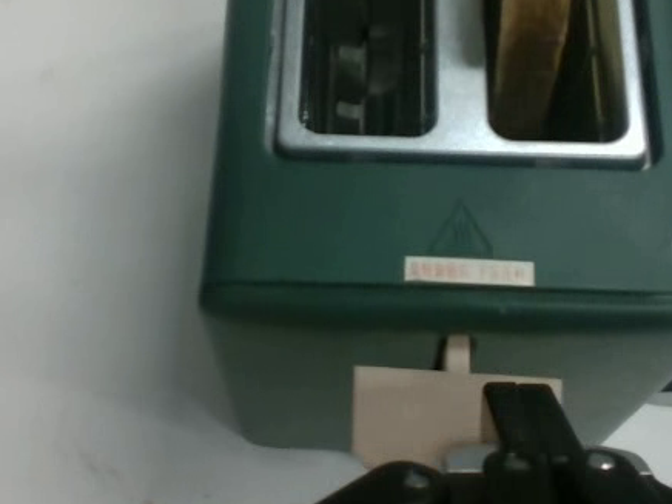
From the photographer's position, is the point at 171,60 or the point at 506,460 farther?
the point at 171,60

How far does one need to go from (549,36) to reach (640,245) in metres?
0.06

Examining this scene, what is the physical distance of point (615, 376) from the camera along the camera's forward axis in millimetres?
252

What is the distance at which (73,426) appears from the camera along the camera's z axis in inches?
14.66

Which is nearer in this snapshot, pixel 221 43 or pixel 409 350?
pixel 409 350

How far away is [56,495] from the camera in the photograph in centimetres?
36.1

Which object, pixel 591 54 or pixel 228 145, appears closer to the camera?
pixel 228 145

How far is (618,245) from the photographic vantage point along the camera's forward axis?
0.22m

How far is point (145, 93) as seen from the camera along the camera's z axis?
434mm

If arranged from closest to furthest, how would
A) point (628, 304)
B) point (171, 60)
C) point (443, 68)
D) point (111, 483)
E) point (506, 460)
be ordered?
point (506, 460) < point (628, 304) < point (443, 68) < point (111, 483) < point (171, 60)

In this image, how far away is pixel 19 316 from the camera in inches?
15.38

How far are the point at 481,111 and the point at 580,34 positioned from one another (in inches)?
2.18

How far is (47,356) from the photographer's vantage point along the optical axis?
38.4 centimetres

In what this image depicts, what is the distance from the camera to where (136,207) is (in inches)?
16.18

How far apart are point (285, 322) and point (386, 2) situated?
0.18m

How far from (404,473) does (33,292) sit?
29.3 centimetres

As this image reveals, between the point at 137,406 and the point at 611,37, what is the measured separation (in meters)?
0.23

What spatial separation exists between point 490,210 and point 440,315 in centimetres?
2.9

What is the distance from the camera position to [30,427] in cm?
37.2

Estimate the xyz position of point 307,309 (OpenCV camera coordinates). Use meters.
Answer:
(-0.007, 0.014, 0.220)

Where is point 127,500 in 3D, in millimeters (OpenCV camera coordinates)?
(-80, 95, 361)

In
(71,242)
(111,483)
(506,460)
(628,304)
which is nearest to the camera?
(506,460)

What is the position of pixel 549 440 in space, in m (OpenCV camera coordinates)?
(0.034, 0.030, 0.148)
